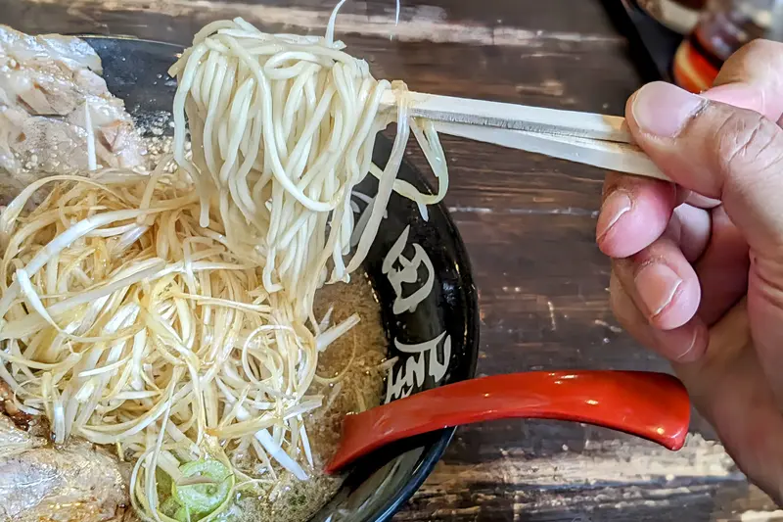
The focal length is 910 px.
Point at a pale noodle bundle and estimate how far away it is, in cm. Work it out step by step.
Location: (291, 150)
Edge pixels: (220, 23), (355, 267)
Apparent size = √((355 - 220)² + (267 - 23)²) = 279 px
Actual size ≈ 9.8 cm
Distance from the camera = focal length × actual size / apparent size = 910 × 9.8 / 279 = 32.0 cm
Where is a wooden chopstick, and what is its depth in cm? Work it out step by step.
Location: (536, 131)
Edge pixels: (384, 98), (667, 178)
Apparent size = √((667 - 384)² + (178 - 98)²) = 294 px
Actual size ≈ 9.9 cm
Distance from the camera = focal length × actual size / apparent size = 910 × 9.9 / 294 = 30.6 cm
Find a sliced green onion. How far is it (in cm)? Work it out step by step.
Location: (203, 491)
Edge pixels: (174, 516), (225, 466)
Apparent size = √((225 - 174)² + (516 - 466)²) = 71 px
Actual size ≈ 2.7 cm
Distance from the camera = focal length × actual size / apparent size = 910 × 2.7 / 71 = 34.6 cm
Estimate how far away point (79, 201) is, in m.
0.380
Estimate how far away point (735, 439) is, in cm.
36.5
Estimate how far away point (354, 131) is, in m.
0.318
